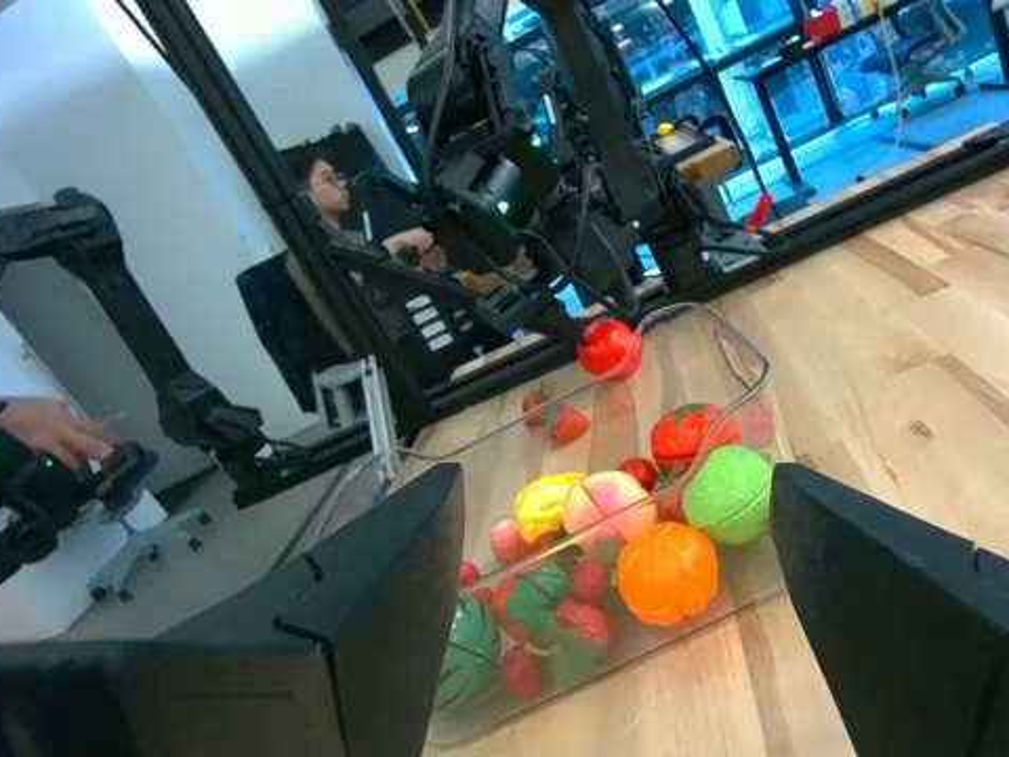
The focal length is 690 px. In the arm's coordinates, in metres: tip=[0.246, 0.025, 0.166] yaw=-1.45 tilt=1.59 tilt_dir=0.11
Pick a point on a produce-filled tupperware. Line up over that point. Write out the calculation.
Produce-filled tupperware: at (608, 591)
Spot straight below the gripper: below the image
Offset right in the image ≈ -0.058 m
Offset up in the image ≈ 0.167 m
Image right, in the arm's axes = (cos(yaw), sin(yaw)) = (cos(-1.45), sin(-1.45)) = (0.121, -0.993)
Image up, in the arm's axes = (-sin(yaw), cos(yaw)) = (0.993, 0.121)
Move = offset right × image right + offset up × image up = -0.058 × (0.121, -0.993) + 0.167 × (0.993, 0.121) = (0.159, 0.078) m
Target = tip + move = (0.246, 0.025) + (0.159, 0.078) = (0.405, 0.103) m
Distance to move = √(0.159² + 0.078²) = 0.177 m
Already lined up (within 0.02 m)? 0.177 ≥ 0.02, so no
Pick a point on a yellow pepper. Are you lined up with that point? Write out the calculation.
Yellow pepper: at (539, 503)
Spot straight below the gripper: below the image
Offset right in the image ≈ -0.086 m
Offset up in the image ≈ 0.235 m
Image right, in the arm's axes = (cos(yaw), sin(yaw)) = (cos(-1.45), sin(-1.45)) = (0.121, -0.993)
Image up, in the arm's axes = (-sin(yaw), cos(yaw)) = (0.993, 0.121)
Move = offset right × image right + offset up × image up = -0.086 × (0.121, -0.993) + 0.235 × (0.993, 0.121) = (0.223, 0.114) m
Target = tip + move = (0.246, 0.025) + (0.223, 0.114) = (0.469, 0.139) m
Distance to move = √(0.223² + 0.114²) = 0.250 m
Lined up (within 0.02 m)? 0.250 ≥ 0.02, so no
